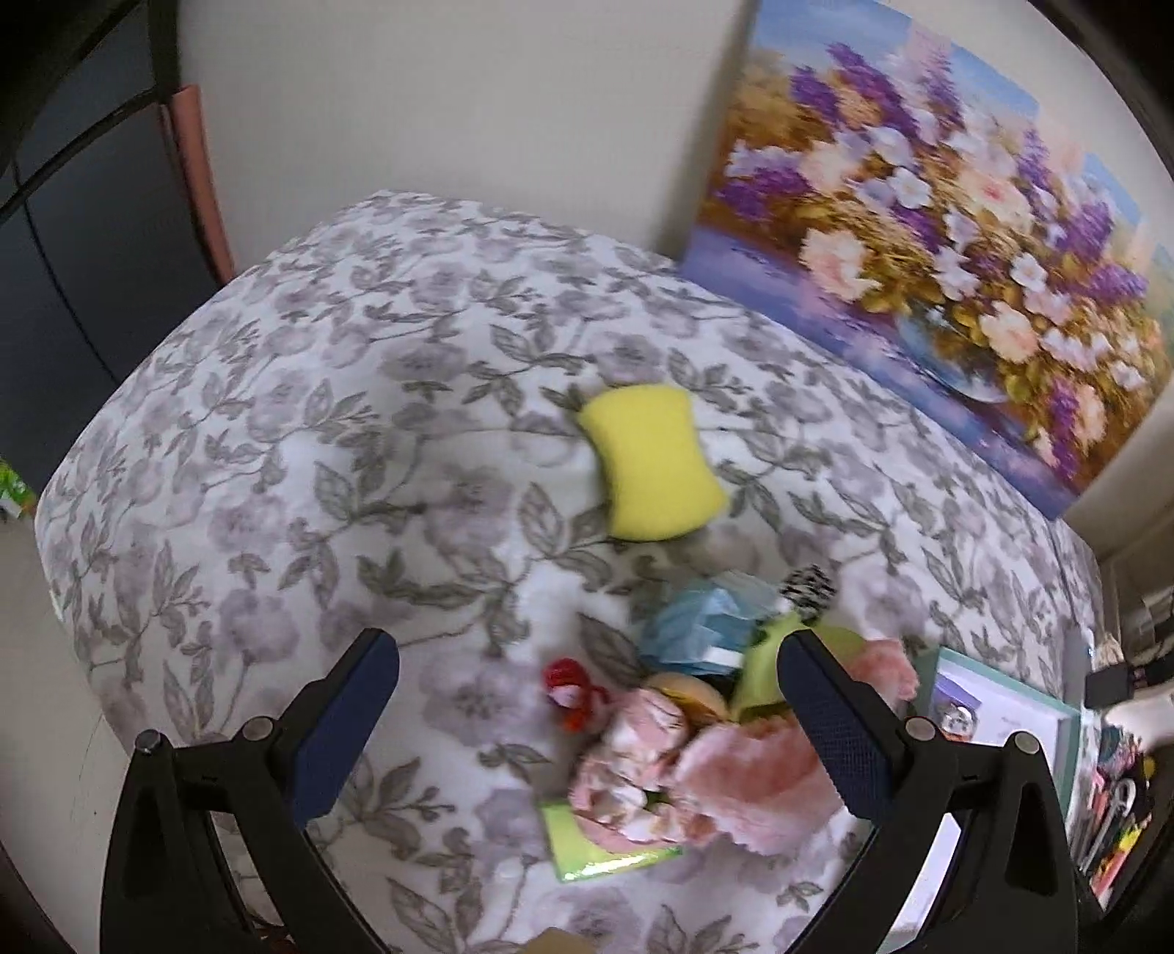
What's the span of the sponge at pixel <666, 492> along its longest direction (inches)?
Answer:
Estimated 4.0 in.
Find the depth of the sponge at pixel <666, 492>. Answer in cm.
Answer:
The camera is 26.9 cm from the sponge at pixel <666, 492>.
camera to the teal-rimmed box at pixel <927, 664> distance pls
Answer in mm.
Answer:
About 238 mm.
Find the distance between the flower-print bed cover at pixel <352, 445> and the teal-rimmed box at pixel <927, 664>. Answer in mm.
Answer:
Best guess: 447 mm.
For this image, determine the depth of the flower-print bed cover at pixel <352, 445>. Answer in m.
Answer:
0.297 m, roughly.
